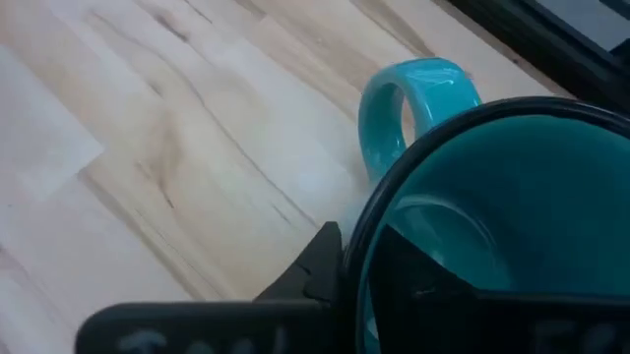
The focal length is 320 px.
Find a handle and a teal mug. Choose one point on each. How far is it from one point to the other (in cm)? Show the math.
Handle: at (427, 80), depth ≈ 10.7 cm
Teal mug: at (502, 193), depth ≈ 11.6 cm
Difference in the image plane ≈ 4.9 cm
Depth difference = 11.6 - 10.7 = 0.9 cm
Distance = √(difference in the image plane² + depth difference²) = √(4.9² + 0.9²) = 5.0 cm
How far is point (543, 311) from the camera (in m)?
0.04
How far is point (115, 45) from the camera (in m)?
0.20
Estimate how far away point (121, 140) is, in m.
0.18
